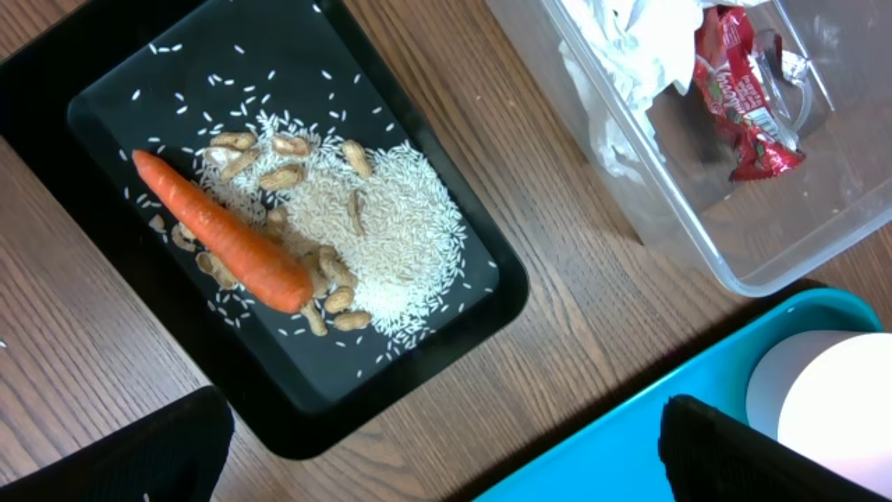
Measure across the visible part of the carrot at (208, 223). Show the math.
Actual size ~ 13.0 cm
Opposite edges: (136, 164), (304, 302)
Size in pixels = sqrt((304 - 136)**2 + (302 - 164)**2) = 217 px
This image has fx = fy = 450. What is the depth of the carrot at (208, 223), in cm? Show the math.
Distance from the camera = focal length * actual size / size in pixels = 450 * 13.0 / 217 = 27.0 cm
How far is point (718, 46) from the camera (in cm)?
25.7
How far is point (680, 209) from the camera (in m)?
0.211
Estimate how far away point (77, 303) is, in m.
0.291
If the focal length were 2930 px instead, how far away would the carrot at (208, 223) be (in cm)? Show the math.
Distance from the camera = focal length * actual size / size in pixels = 2930 * 13.0 / 217 = 175.5 cm
